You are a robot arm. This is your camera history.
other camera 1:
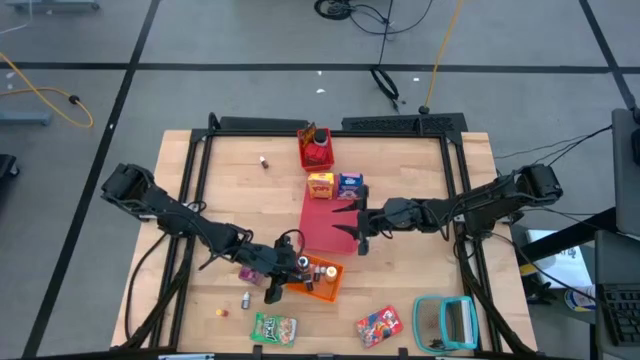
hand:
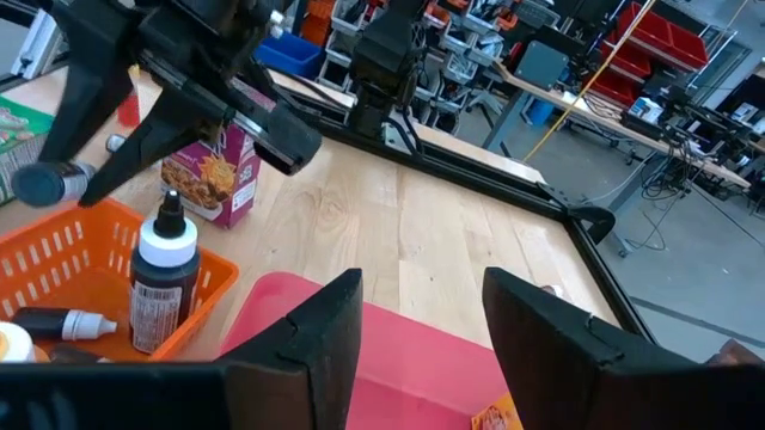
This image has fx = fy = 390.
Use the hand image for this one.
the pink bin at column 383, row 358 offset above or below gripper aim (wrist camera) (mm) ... down 140
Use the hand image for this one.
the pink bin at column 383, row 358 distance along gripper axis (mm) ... 132
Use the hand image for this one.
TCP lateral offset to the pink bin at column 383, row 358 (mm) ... left 13
